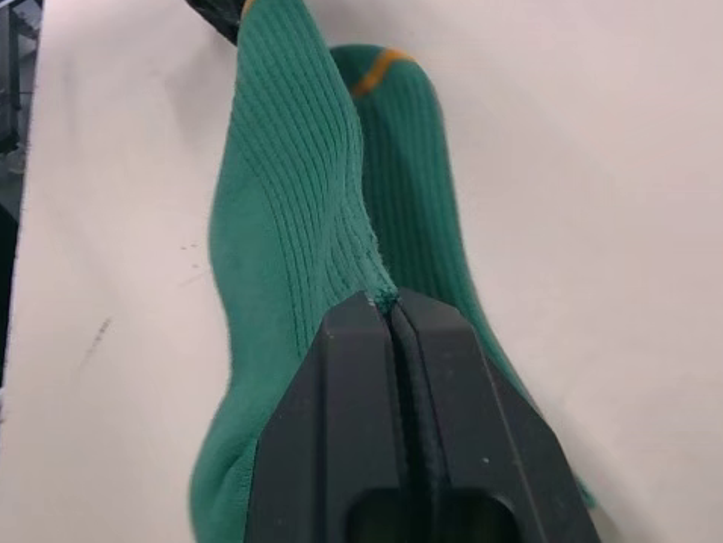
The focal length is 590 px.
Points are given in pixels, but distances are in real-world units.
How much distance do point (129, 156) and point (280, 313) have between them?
0.514ft

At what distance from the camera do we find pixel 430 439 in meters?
0.063

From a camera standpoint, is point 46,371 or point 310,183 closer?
point 310,183

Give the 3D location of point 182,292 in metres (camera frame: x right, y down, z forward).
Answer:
(-0.065, 0.008, 0.211)

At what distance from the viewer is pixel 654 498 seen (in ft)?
0.452

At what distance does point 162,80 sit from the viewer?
29.2cm

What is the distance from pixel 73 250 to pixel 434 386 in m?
0.219

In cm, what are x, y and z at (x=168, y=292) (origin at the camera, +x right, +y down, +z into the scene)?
(-7.0, 0.8, 21.3)

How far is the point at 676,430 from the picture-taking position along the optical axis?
5.66 inches

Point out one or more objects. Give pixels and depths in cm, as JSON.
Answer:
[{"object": "green fabric", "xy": [306, 191], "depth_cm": 16.1}]

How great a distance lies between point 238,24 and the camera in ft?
0.773

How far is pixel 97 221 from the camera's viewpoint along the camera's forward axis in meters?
0.248

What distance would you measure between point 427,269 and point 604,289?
0.168ft

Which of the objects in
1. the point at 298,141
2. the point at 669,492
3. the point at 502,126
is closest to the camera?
the point at 669,492

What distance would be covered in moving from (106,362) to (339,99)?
0.401 ft

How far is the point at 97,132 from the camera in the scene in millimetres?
285

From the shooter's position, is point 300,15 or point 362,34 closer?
point 300,15

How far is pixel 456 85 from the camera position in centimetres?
22.7
